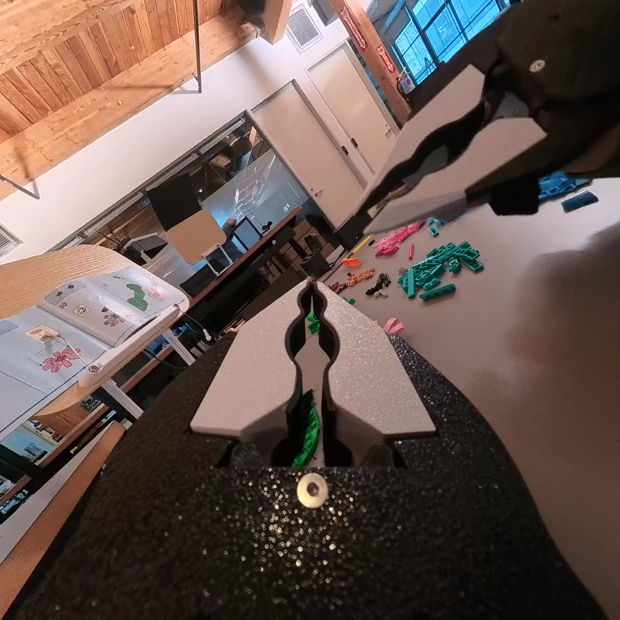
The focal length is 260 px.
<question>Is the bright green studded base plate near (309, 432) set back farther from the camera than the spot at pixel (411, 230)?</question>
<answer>No</answer>
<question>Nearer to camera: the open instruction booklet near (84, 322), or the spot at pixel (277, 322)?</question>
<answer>spot at pixel (277, 322)</answer>
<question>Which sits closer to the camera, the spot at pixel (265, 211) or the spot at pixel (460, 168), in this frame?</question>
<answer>spot at pixel (460, 168)</answer>
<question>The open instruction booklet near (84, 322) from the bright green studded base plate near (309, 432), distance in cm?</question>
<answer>39.1</answer>
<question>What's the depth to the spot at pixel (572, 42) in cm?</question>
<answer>12.4</answer>
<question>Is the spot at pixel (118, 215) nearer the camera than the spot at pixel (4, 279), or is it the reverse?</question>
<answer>spot at pixel (4, 279)</answer>
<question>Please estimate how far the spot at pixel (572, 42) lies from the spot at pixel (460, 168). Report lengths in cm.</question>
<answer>6.6</answer>
